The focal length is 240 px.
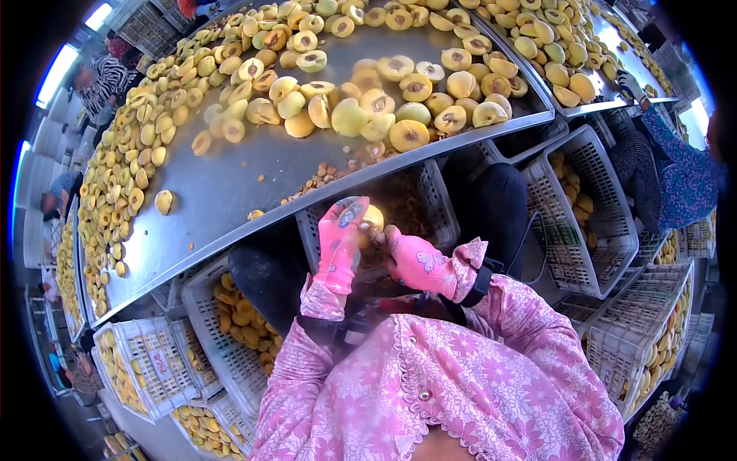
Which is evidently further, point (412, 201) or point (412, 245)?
point (412, 201)

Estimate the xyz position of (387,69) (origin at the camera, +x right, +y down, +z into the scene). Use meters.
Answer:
(0.028, -0.336, 0.404)

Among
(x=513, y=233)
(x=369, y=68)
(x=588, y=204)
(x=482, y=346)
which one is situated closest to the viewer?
(x=482, y=346)

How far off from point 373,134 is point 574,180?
85.6 cm

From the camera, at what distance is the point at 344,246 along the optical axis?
305 millimetres

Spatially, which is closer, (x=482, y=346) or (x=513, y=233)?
(x=482, y=346)

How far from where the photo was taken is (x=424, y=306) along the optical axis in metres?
0.370

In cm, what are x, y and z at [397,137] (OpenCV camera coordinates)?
(4.2, -16.8, 39.3)

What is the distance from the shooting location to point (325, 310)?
294mm

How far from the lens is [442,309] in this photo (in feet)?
1.188

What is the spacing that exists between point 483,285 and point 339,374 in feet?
0.712

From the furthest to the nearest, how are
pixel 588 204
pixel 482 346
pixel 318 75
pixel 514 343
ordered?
1. pixel 588 204
2. pixel 318 75
3. pixel 514 343
4. pixel 482 346

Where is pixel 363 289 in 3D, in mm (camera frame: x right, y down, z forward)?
(-35, 197, 809)

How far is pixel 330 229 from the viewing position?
321mm

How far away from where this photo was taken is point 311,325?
293 millimetres

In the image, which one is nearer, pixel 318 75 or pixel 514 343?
pixel 514 343

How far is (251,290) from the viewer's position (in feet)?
1.259

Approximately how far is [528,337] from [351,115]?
0.456 meters

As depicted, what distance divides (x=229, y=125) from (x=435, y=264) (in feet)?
1.736

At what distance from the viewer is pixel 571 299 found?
0.742 m

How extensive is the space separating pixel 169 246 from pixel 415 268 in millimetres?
647

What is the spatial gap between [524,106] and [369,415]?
2.133 feet

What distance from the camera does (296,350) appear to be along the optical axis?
11.03 inches
